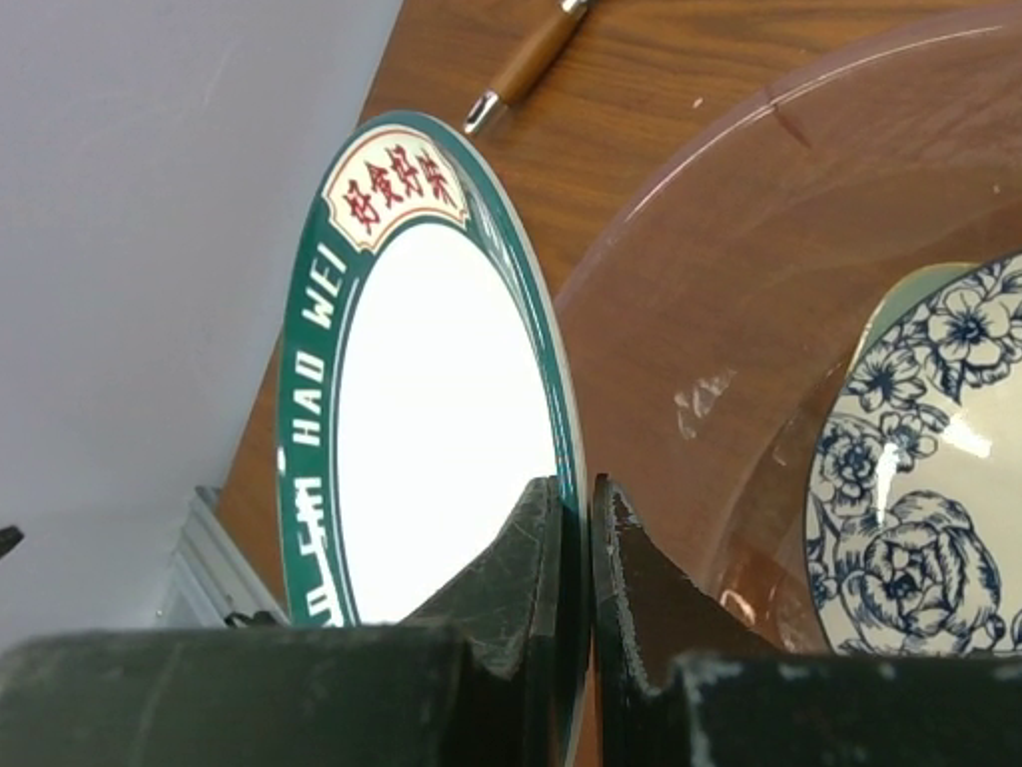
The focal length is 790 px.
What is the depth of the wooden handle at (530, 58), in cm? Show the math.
Physical span ≈ 8.4 cm
Edge pixels: (501, 96), (577, 1)
Span in the image = √((577 - 501)² + (96 - 1)²) = 122 px
Depth = focal length · physical span / span in the image = 790 · 8.4 / 122 = 54.4 cm
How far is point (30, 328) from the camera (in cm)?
66.1
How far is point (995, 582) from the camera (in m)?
0.30
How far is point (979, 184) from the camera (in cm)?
28.4
